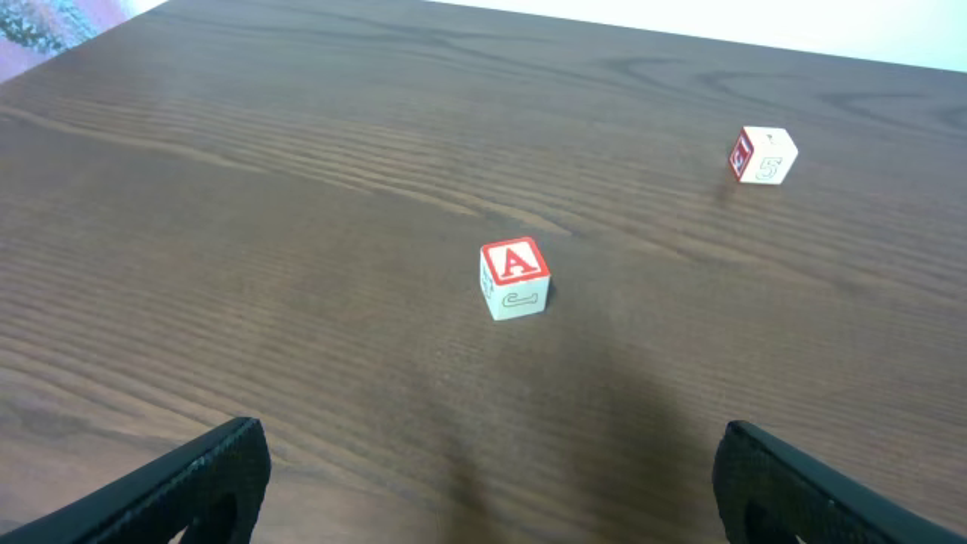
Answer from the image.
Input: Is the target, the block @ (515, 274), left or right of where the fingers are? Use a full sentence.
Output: In this image, the block @ (515, 274) sits on the gripper's right.
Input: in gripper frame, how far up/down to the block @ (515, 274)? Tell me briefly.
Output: You'd move 3.9 cm down.
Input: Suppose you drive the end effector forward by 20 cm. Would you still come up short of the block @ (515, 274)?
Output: No
